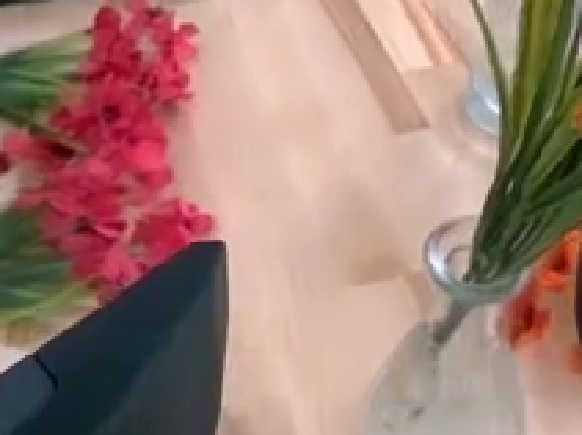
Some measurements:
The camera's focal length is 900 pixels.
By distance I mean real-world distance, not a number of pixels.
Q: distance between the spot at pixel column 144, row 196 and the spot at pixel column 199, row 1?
20 cm
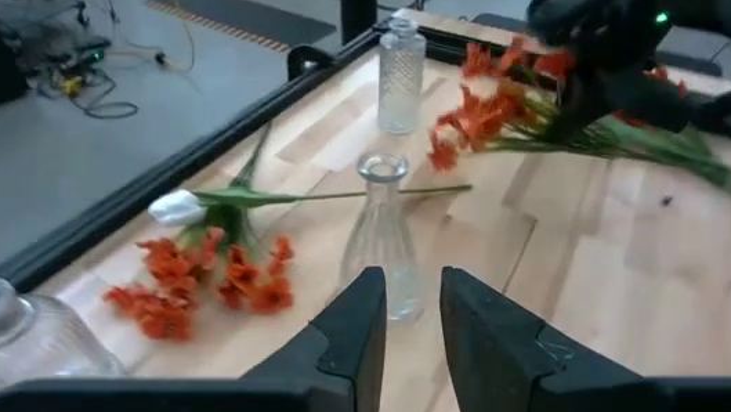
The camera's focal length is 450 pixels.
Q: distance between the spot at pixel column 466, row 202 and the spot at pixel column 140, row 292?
33 cm
